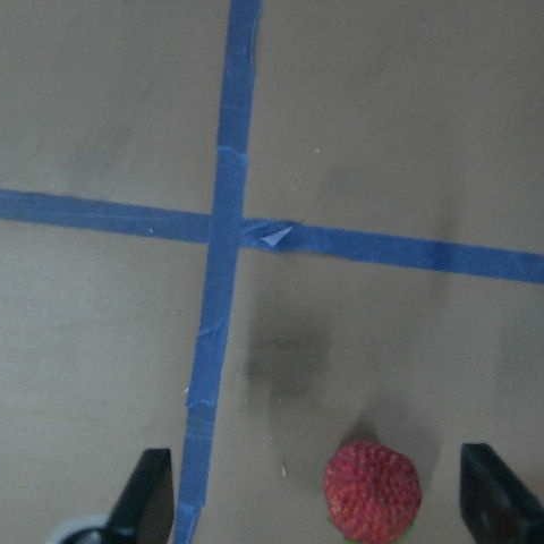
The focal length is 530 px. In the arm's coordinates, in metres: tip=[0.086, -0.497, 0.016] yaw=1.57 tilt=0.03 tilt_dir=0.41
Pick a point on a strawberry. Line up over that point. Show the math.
Strawberry: pixel (371, 481)
Going straight down, the gripper lands at: (307, 426)
Offset right in the image ~ 0.018 m
Offset up in the image ~ -0.008 m
Image right, in the arm's axes = (cos(yaw), sin(yaw)) = (cos(1.57), sin(1.57)) = (0.001, 1.000)
Image up, in the arm's axes = (-sin(yaw), cos(yaw)) = (-1.000, 0.001)
Move = offset right * image right + offset up * image up = 0.018 * (0.001, 1.000) + (-0.008) * (-1.000, 0.001) = (0.008, 0.018) m
Goal = tip + move = (0.086, -0.497) + (0.008, 0.018) = (0.094, -0.479) m
Distance to move = sqrt(0.008**2 + 0.018**2) = 0.01970 m
Lined up before moving (within 0.02 m)? 0.01970 < 0.02, so yes
